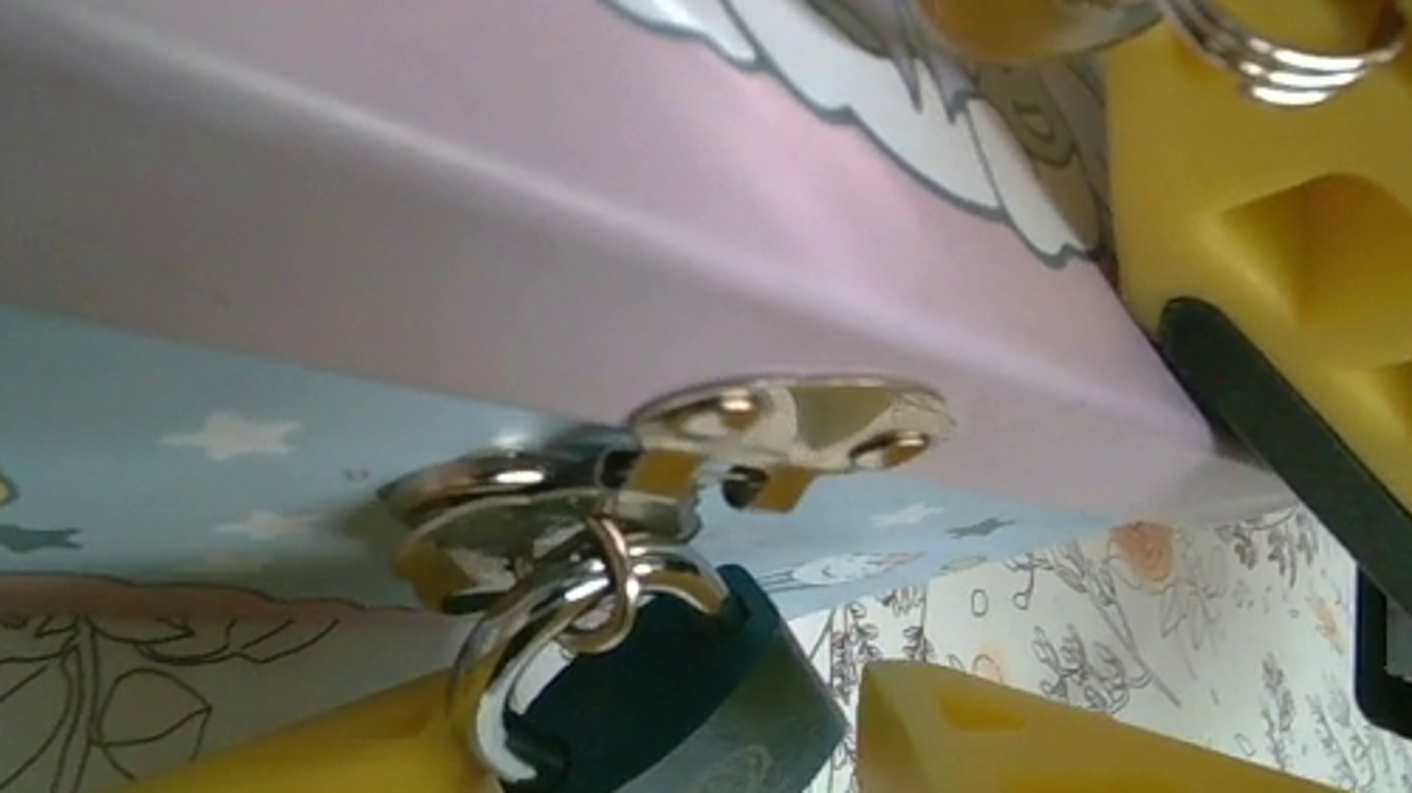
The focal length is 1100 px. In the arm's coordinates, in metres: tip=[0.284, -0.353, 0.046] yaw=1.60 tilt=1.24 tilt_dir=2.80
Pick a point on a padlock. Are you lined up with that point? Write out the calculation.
Padlock: at (665, 715)
Where the gripper would land if lowered straight down: (694, 708)
Gap right in the image ≈ -0.011 m
Gap up in the image ≈ -0.005 m
Image right, in the arm's axes = (cos(yaw), sin(yaw)) = (cos(1.60), sin(1.60)) = (-0.029, 1.000)
Image up, in the arm's axes = (-sin(yaw), cos(yaw)) = (-1.000, -0.029)
Move = gap right × image right + gap up × image up = -0.011 × (-0.029, 1.000) + (-0.005) × (-1.000, -0.029) = (0.005, -0.011) m
Goal = tip + move = (0.284, -0.353) + (0.005, -0.011) = (0.289, -0.364) m
Length of the move = √(0.005² + (-0.011)²) = 0.012 m
Lined up (within 0.02 m)? 0.012 < 0.02, so yes
